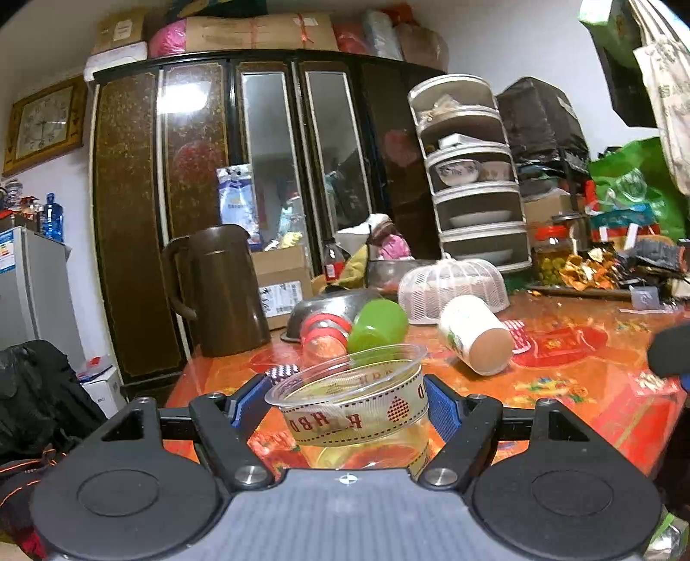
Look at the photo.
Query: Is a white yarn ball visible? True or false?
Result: False.
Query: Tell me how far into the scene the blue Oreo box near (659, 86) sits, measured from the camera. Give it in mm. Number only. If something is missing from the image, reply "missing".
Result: missing
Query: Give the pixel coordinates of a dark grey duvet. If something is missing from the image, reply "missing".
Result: missing
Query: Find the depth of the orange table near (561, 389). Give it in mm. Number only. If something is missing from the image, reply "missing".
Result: 234
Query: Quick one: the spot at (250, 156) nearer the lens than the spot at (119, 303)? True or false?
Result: False.
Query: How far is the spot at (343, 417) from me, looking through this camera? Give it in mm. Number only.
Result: 115
